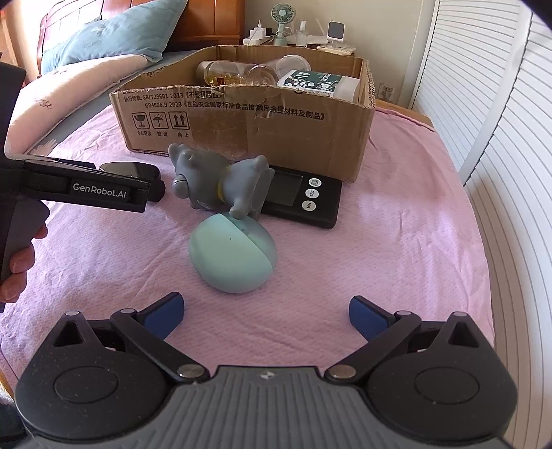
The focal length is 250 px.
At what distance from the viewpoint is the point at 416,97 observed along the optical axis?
945mm

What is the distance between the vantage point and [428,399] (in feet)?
0.135

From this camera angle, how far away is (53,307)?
13.8 cm

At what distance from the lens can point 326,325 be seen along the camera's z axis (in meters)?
0.143

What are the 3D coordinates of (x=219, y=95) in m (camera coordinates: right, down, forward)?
(-0.037, -0.111, 0.177)

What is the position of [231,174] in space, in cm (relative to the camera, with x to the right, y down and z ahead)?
(-2.4, -4.1, 16.3)

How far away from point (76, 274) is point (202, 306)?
0.110 metres

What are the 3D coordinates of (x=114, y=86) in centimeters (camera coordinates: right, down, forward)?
(-53.3, -52.1, 65.9)

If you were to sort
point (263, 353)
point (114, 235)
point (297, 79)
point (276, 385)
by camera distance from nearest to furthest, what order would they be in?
point (276, 385)
point (263, 353)
point (114, 235)
point (297, 79)

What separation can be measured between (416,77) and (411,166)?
1109mm

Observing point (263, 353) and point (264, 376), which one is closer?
point (264, 376)

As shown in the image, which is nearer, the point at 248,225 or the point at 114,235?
the point at 248,225

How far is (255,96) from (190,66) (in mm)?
220

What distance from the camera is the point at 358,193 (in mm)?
214

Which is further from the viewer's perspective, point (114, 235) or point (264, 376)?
point (114, 235)

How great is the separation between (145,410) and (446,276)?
20.2cm

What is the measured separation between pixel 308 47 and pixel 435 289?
1.137 metres

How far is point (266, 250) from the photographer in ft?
0.507

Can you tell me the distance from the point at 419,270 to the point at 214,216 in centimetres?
15.2

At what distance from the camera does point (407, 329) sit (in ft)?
0.244

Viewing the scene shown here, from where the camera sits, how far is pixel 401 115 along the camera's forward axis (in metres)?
0.328

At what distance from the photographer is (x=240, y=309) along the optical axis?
0.149 meters

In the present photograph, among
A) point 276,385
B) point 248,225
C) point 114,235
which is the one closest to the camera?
point 276,385
